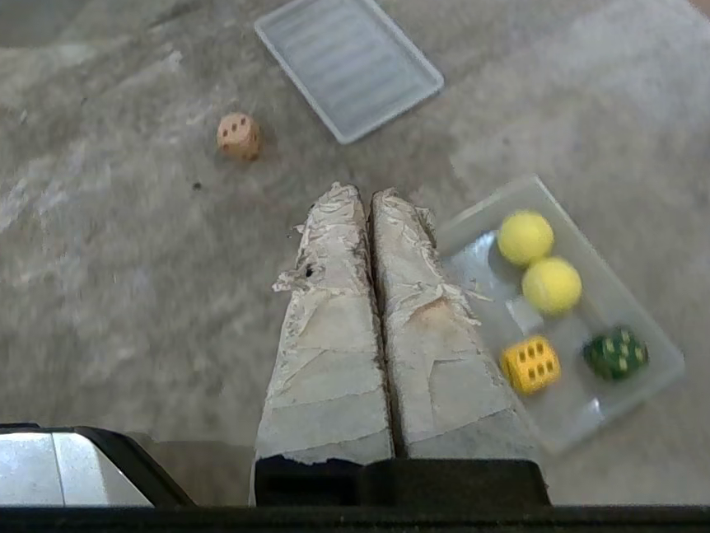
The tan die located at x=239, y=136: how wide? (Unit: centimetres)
Approximately 5.9 cm.
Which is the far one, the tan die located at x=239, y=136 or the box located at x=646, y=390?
The tan die.
